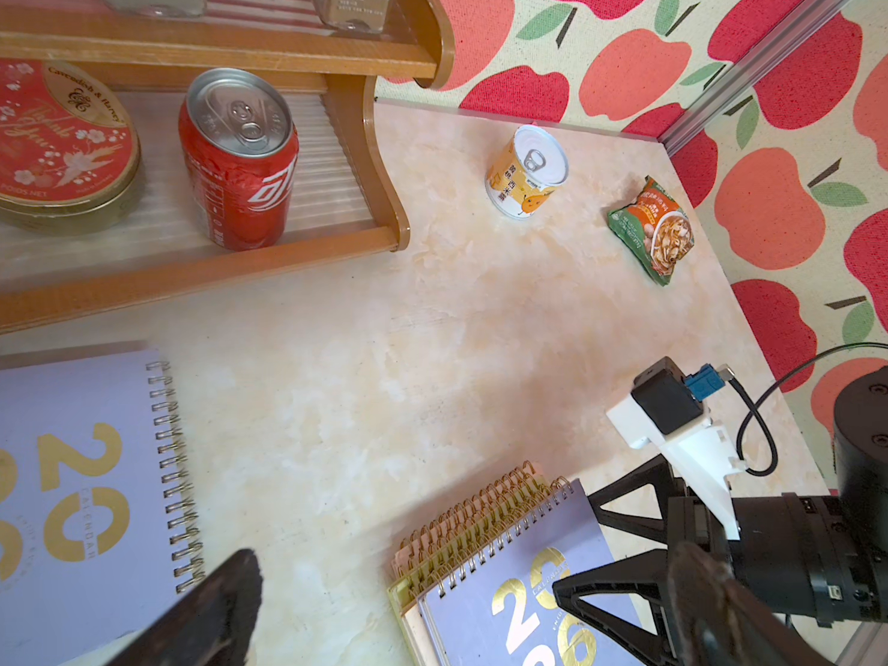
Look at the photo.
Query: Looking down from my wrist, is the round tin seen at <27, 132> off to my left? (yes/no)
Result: Yes
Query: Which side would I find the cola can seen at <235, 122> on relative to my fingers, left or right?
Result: left
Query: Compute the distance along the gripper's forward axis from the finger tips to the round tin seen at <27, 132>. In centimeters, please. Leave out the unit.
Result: 20.7
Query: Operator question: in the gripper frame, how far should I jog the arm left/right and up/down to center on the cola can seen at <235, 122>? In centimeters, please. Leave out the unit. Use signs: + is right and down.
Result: (-12.6, -8.6)
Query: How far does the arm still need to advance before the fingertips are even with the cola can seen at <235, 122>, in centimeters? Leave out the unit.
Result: 19.2
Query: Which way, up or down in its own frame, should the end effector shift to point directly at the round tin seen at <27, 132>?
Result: up
